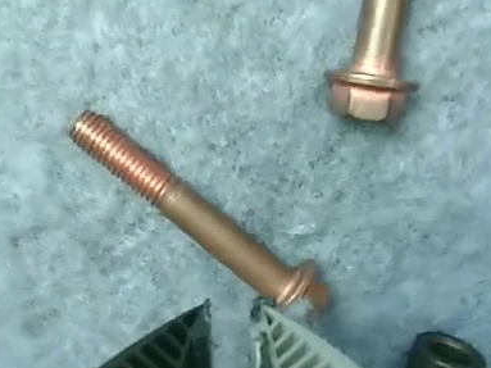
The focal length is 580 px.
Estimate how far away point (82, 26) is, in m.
0.14
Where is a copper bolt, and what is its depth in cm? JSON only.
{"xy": [194, 213], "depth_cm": 14.1}
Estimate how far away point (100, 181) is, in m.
0.15
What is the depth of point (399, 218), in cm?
14.6
